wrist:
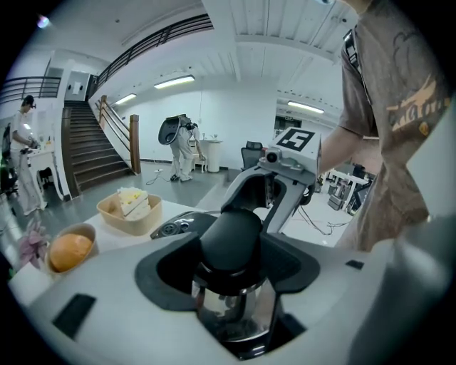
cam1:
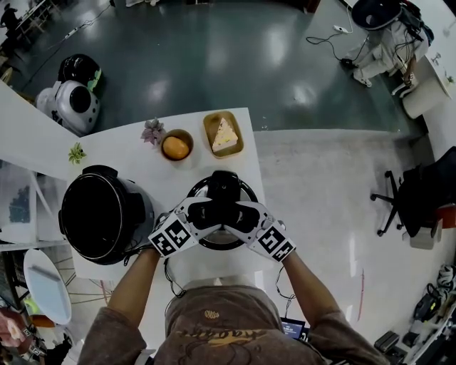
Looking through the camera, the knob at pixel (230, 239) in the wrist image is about 0.3 feet away.
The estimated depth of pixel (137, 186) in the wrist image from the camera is 4.8 feet.
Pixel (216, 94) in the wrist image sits 7.7 feet from the camera.
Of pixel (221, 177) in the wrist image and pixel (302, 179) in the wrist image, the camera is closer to pixel (302, 179) in the wrist image.
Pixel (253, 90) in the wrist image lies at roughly 7.2 feet from the camera.
